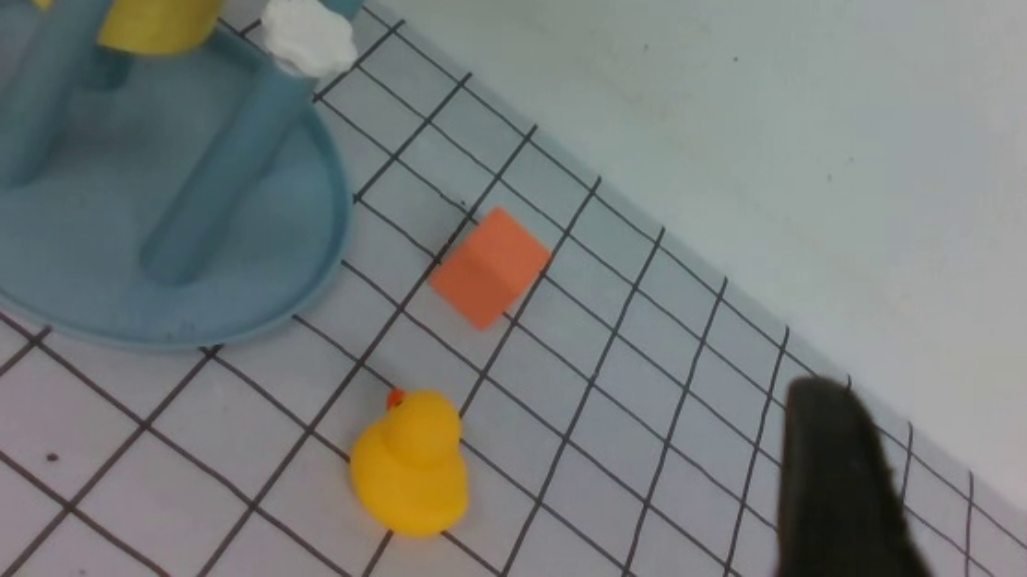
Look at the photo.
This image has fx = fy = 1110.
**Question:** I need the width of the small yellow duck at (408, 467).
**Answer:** approximately 4.0 cm

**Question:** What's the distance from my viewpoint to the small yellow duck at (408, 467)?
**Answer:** approximately 38.7 cm

